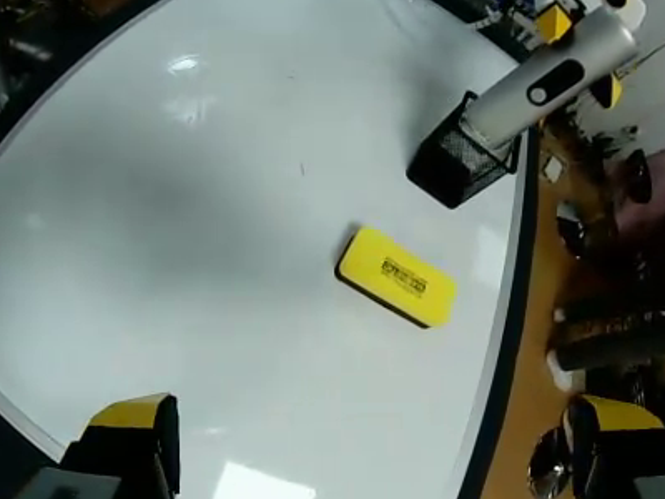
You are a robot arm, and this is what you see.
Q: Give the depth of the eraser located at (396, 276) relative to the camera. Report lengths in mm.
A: approximately 306 mm
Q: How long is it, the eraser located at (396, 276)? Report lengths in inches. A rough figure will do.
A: approximately 4 in
